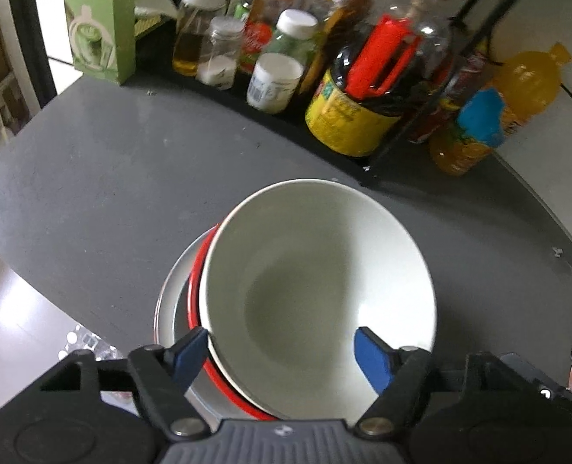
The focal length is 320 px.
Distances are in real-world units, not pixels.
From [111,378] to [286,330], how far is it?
15.3cm

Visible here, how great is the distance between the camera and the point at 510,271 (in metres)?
0.431

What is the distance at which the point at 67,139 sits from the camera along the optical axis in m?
0.303

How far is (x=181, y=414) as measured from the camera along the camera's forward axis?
60 mm

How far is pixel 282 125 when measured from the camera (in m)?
0.371

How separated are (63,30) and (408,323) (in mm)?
959

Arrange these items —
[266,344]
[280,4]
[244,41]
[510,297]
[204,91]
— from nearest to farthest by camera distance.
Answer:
1. [266,344]
2. [280,4]
3. [244,41]
4. [204,91]
5. [510,297]

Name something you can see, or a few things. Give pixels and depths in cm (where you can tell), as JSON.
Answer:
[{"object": "white bowl", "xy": [316, 287], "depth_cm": 23.5}, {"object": "green box", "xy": [99, 24], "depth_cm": 26.7}, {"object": "red-rimmed dish", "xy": [194, 289]}, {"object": "grey plate", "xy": [168, 308], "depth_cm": 23.1}, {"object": "grey table", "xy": [104, 192], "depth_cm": 29.4}]

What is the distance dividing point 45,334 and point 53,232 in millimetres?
764

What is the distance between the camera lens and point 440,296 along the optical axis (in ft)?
1.201

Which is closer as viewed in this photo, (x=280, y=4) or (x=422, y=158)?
(x=280, y=4)

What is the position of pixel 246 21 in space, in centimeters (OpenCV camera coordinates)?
(-4.6, -25.2, 32.6)

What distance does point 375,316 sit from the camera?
0.221m

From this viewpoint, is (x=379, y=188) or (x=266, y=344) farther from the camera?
(x=379, y=188)

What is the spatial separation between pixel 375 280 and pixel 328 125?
0.193 m

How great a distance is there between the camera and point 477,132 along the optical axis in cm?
37.5

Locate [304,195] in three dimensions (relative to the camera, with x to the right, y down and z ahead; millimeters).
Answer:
(12, -24, 205)

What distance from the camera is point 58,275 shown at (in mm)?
250
